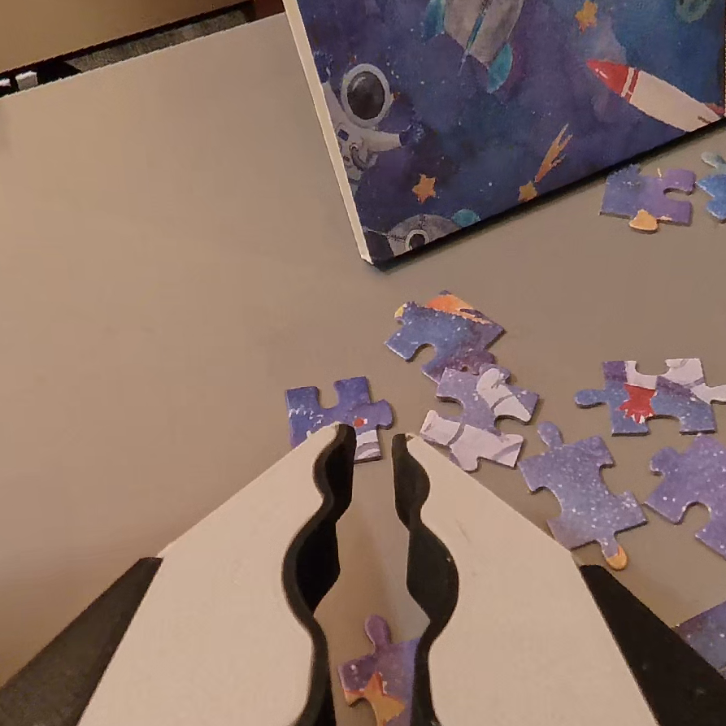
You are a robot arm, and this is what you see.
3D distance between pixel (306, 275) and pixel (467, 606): 18 cm
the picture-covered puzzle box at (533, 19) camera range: 24 cm
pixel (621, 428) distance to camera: 20 cm
